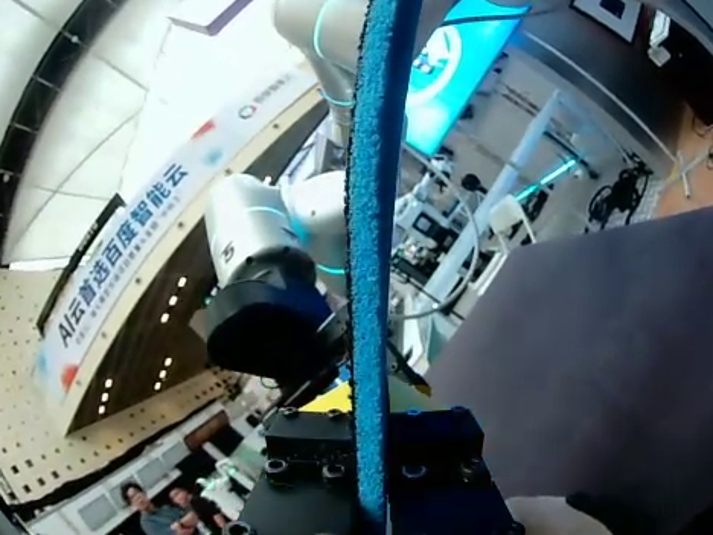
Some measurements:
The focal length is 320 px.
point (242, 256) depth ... 10.7 inches
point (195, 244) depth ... 260.7 inches
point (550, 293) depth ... 19.7 inches
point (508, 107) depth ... 121.8 inches
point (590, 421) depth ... 9.0 inches
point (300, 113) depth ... 248.8 inches
